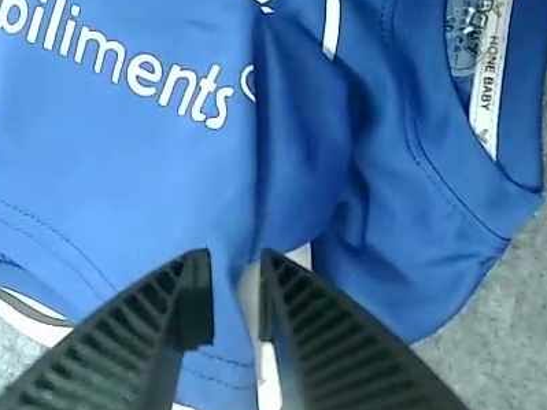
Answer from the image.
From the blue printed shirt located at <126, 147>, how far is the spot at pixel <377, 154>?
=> 0.096 m.
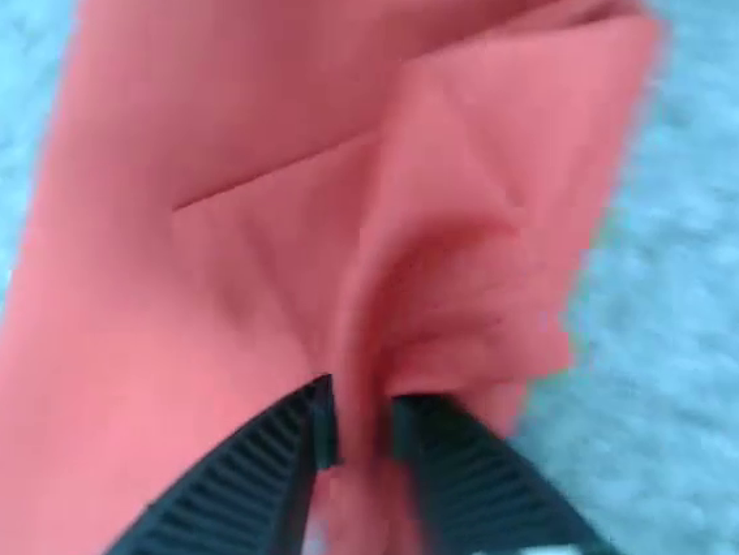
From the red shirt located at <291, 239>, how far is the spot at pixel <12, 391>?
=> 0.086 m.
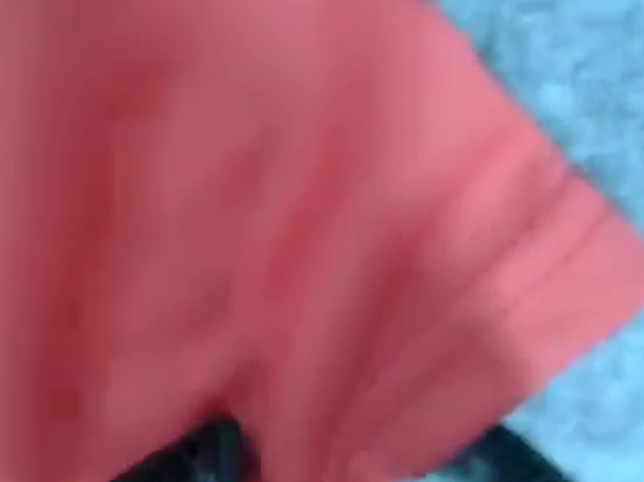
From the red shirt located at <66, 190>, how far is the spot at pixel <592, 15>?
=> 0.068 m.
